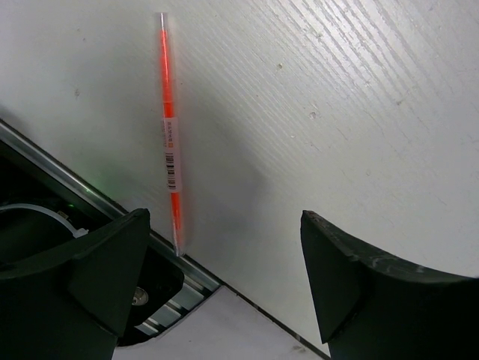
Q: Give the straight-line distance between the thin orange-red pen and the tool tip.
A: I'd put it at 7 cm.
